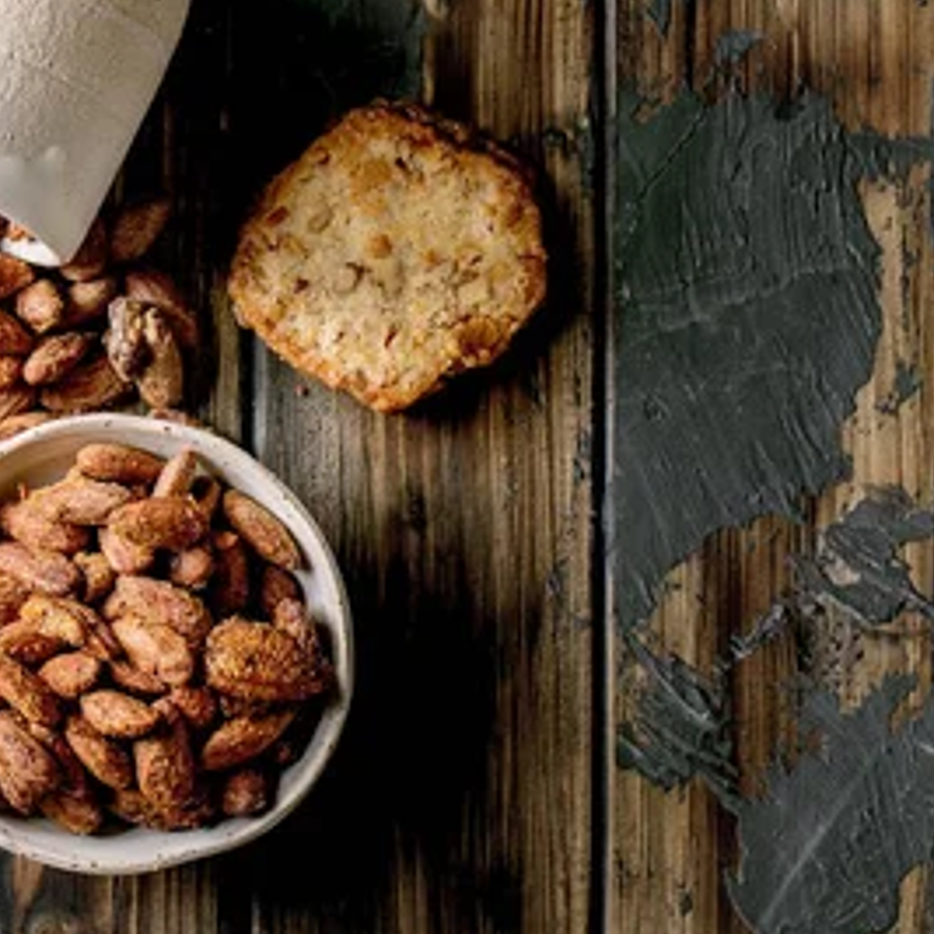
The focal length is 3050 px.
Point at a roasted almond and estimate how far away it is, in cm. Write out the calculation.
Location: (260, 662)
Endpoints: (204, 645), (327, 683)
Apparent size = √((327 − 204)² + (683 − 645)²) = 129 px
Real size ≈ 2.6 cm
Depth = focal length × real size ÷ apparent size = 3050 × 2.6 ÷ 129 = 61.5 cm
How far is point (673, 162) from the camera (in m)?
0.657
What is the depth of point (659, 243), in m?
0.656
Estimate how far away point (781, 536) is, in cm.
65.7
